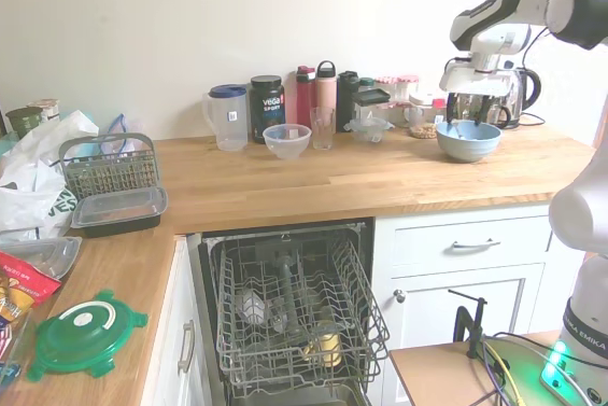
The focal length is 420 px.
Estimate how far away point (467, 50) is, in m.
1.04
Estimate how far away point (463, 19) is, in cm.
100.9
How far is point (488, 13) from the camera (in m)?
0.91
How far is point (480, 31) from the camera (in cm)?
96.4
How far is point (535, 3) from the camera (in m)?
0.81
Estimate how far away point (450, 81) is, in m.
1.16
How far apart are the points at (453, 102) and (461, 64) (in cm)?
10.9
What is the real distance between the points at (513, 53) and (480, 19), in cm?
16.3
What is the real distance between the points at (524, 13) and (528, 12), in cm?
0.9
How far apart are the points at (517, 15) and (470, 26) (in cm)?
12.7
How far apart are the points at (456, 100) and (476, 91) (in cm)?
5.5
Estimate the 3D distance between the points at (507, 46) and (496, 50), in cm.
2.3
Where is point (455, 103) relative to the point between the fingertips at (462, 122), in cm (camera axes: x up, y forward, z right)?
4.8, -4.2, -3.8
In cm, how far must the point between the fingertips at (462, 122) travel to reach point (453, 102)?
8.1
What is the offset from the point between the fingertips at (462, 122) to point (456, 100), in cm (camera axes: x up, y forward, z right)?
5.7, -4.6, -3.7
